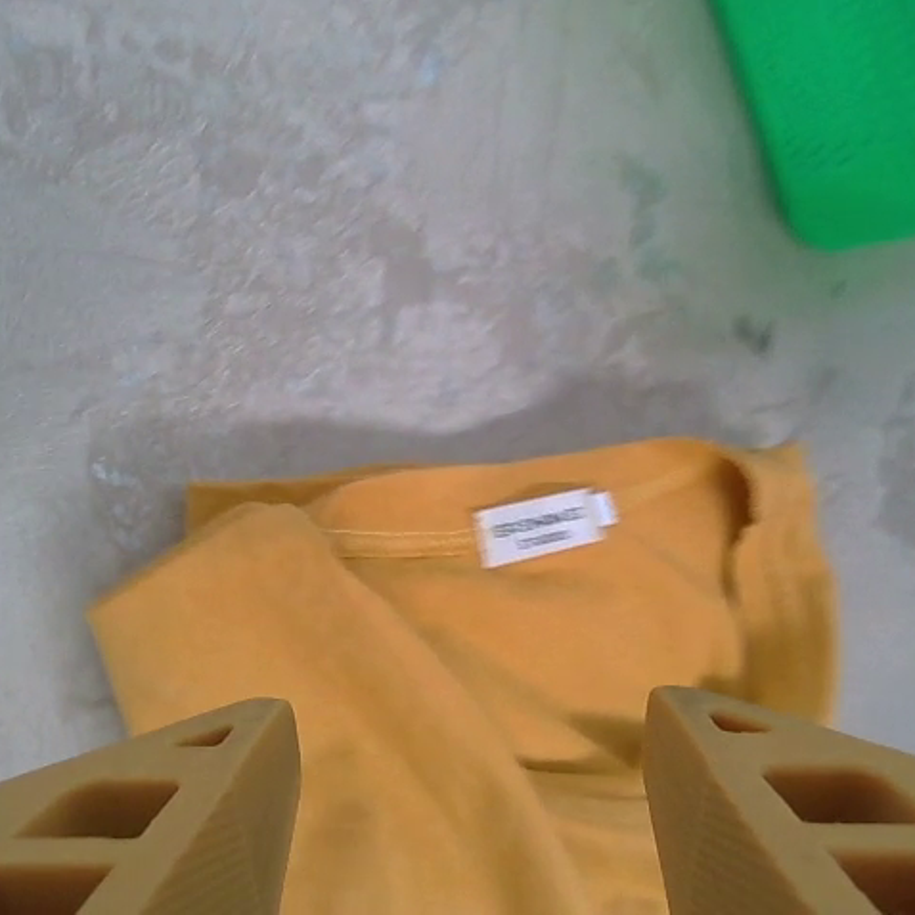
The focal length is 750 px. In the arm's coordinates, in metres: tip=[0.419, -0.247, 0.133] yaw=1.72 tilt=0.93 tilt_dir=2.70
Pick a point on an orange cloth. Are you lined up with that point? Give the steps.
Orange cloth: pixel (475, 801)
Where the gripper would land if it went straight down: (228, 694)
Offset right in the image ≈ 0.057 m
Offset up in the image ≈ -0.024 m
Image right, in the arm's axes = (cos(yaw), sin(yaw)) = (cos(1.72), sin(1.72)) = (-0.149, 0.989)
Image up, in the arm's axes = (-sin(yaw), cos(yaw)) = (-0.989, -0.149)
Move = offset right * image right + offset up * image up = 0.057 * (-0.149, 0.989) + (-0.024) * (-0.989, -0.149) = (0.015, 0.060) m
Target = tip + move = (0.419, -0.247) + (0.015, 0.060) = (0.434, -0.187) m
Length of the move = sqrt(0.015^2 + 0.060^2) = 0.062 m
Lined up (within 0.02 m)? 0.062 >= 0.02, so no
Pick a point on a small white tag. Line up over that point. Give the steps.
Small white tag: pixel (527, 531)
Where the gripper would land if it went straight down: (228, 694)
Offset right in the image ≈ 0.088 m
Offset up in the image ≈ 0.045 m
Image right, in the arm's axes = (cos(yaw), sin(yaw)) = (cos(1.72), sin(1.72)) = (-0.149, 0.989)
Image up, in the arm's axes = (-sin(yaw), cos(yaw)) = (-0.989, -0.149)
Move = offset right * image right + offset up * image up = 0.088 * (-0.149, 0.989) + 0.045 * (-0.989, -0.149) = (-0.058, 0.080) m
Target = tip + move = (0.419, -0.247) + (-0.058, 0.080) = (0.361, -0.167) m
Length of the move = sqrt((-0.058)^2 + 0.080^2) = 0.099 m
Already lined up (within 0.02 m)? 0.099 >= 0.02, so no
